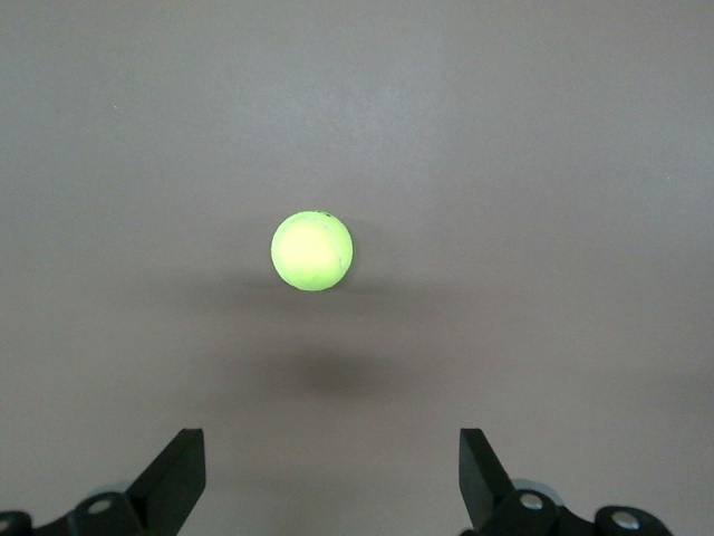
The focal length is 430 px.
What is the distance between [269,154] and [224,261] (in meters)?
0.101

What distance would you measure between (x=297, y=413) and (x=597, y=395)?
0.961 ft

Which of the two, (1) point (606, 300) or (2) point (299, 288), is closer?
(2) point (299, 288)

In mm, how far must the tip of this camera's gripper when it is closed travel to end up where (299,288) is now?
202

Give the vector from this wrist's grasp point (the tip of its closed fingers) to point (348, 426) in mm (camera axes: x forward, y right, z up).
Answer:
(250, -1, -84)

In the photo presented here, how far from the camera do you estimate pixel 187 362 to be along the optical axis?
39.5 cm

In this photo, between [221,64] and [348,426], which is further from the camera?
[348,426]

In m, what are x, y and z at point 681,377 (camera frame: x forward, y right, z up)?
(0.422, 0.316, -0.103)

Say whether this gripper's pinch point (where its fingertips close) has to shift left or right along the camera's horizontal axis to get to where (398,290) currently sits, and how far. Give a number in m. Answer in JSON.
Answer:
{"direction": "right", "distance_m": 0.045}

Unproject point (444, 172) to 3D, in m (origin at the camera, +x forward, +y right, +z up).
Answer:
(0.376, 0.073, 0.087)

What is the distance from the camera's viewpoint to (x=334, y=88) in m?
0.359

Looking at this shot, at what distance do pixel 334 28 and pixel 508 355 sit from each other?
327 mm

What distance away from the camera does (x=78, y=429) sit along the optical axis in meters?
0.401

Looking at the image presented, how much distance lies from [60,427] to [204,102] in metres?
0.326

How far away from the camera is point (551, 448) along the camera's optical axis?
1.406 feet

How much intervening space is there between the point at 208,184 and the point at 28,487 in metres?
0.338

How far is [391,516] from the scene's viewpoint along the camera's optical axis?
43.3cm

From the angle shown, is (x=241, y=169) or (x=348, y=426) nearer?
(x=241, y=169)

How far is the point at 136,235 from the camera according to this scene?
1.222ft

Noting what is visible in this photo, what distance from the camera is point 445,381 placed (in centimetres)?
41.1

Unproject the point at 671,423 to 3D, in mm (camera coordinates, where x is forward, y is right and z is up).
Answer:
(430, 312, -151)

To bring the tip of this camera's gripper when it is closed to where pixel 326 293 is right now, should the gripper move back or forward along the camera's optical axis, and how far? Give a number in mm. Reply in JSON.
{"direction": "forward", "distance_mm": 226}

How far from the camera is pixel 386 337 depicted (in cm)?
40.0

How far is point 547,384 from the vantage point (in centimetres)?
41.6

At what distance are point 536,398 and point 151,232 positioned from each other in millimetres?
388
